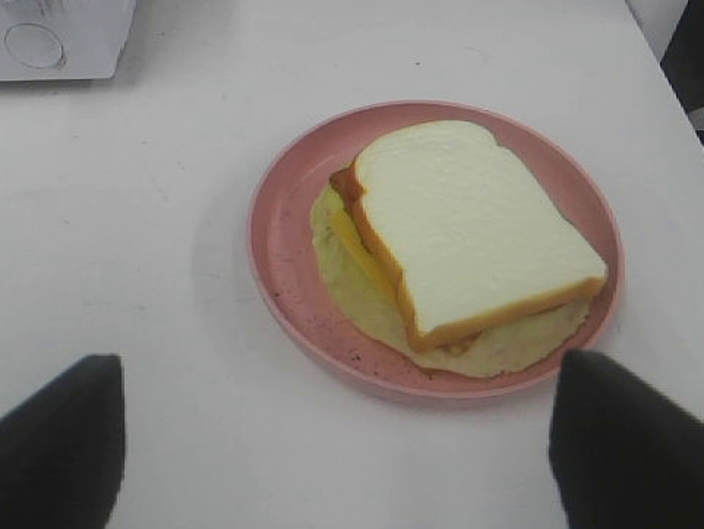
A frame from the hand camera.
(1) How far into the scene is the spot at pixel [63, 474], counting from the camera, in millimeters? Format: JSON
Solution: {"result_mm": 95}
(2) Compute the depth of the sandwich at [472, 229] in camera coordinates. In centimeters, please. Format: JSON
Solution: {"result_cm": 38.5}
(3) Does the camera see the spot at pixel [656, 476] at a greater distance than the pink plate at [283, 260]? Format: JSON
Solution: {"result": false}
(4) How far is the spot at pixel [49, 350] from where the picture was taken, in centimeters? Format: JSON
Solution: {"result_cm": 39.5}
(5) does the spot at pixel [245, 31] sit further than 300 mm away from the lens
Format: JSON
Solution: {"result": true}
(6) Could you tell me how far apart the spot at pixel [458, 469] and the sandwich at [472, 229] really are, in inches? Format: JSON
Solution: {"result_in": 4.7}
